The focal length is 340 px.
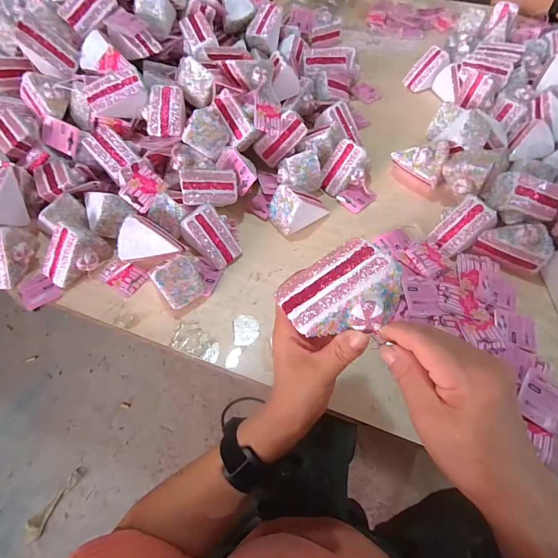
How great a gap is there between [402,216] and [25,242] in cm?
58.8

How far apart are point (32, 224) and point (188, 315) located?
298mm

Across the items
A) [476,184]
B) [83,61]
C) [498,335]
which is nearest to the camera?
[498,335]

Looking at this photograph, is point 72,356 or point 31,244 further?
point 72,356

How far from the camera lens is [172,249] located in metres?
0.469

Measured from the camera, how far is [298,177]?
21.62 inches

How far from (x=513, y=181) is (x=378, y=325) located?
0.356 meters

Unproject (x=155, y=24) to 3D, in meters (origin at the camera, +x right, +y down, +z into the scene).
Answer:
(-0.220, -0.453, 0.603)

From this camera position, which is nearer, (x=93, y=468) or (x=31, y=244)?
(x=31, y=244)

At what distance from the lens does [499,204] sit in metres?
0.468

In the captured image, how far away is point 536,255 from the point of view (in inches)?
17.99

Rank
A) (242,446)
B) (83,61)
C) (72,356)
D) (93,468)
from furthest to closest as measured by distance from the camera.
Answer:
(72,356), (93,468), (83,61), (242,446)

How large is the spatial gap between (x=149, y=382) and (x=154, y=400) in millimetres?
61

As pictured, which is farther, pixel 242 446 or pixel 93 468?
pixel 93 468

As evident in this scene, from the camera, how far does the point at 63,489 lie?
0.937 meters

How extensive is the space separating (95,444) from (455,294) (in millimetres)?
1067

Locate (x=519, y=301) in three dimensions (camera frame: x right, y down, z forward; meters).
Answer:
(0.345, 0.032, 0.485)

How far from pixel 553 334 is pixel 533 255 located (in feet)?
0.356

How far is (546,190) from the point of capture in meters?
0.471

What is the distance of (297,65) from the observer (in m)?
0.704

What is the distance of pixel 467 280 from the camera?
1.565 ft

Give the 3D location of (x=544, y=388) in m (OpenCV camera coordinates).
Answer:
(0.311, 0.128, 0.396)

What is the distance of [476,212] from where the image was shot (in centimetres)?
48.6
